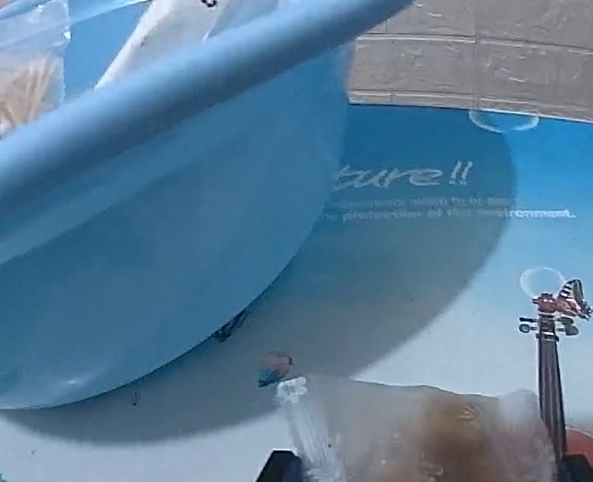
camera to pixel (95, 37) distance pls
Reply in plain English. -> Its depth is about 0.263 metres.
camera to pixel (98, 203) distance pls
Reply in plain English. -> Its depth is about 0.097 metres.
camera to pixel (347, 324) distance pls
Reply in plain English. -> Its depth is about 0.160 metres.
